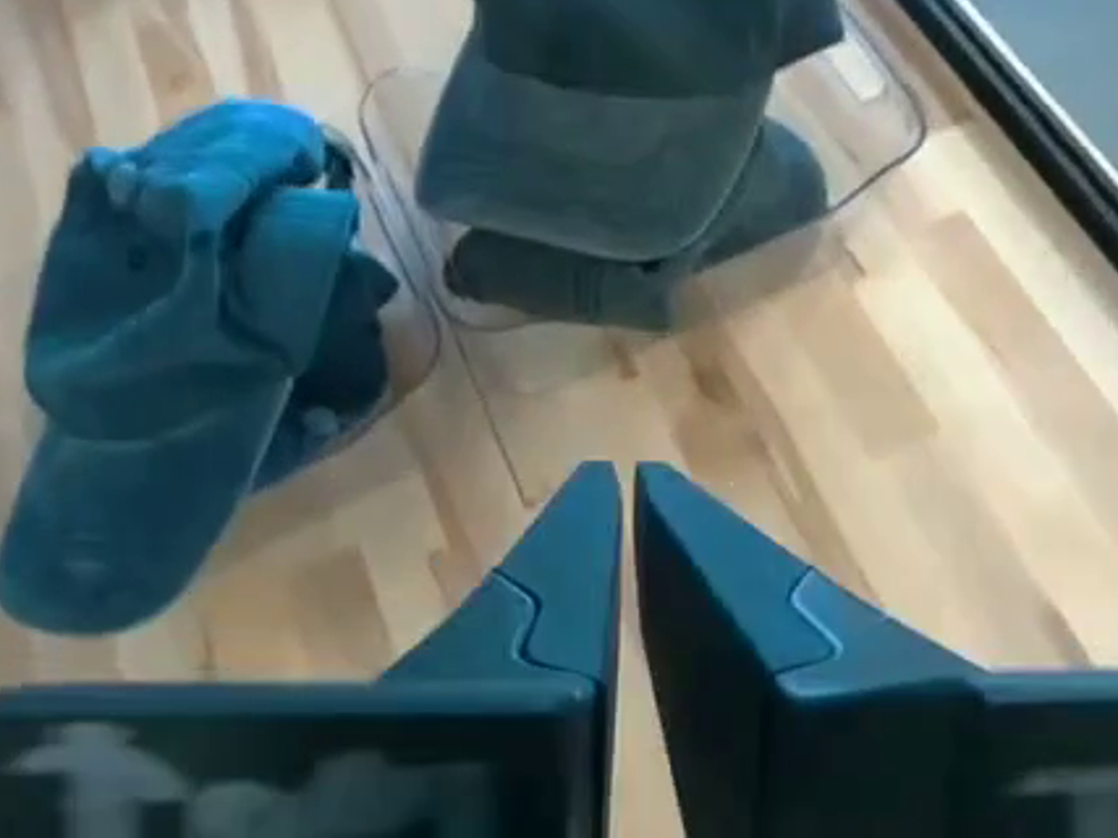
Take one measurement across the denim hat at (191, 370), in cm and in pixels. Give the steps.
True size ≈ 14.9 cm
Edge pixels: (28, 349), (378, 395)
Apparent size = √((378 - 28)² + (395 - 349)²) = 353 px
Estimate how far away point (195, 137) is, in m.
0.335
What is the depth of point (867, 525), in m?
0.432
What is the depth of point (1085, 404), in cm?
44.8
